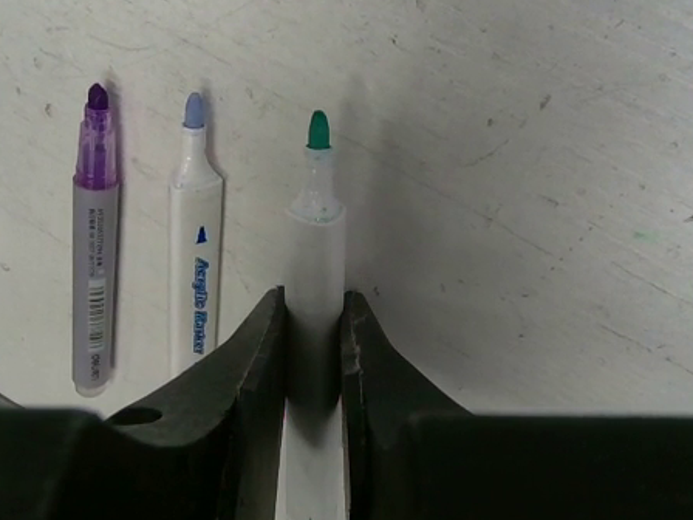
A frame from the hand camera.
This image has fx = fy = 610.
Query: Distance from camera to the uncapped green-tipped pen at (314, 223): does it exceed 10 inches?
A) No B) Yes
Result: A
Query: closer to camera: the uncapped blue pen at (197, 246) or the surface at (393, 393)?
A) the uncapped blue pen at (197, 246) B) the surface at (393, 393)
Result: B
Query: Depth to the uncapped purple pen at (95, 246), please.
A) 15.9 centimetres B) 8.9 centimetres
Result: A
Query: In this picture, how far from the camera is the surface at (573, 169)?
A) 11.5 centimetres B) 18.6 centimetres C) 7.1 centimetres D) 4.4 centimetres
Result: A
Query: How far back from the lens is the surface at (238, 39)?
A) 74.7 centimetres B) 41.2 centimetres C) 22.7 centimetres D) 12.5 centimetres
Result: D
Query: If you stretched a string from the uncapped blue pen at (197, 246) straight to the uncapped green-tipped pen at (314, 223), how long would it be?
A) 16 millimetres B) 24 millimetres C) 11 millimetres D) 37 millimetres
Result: D
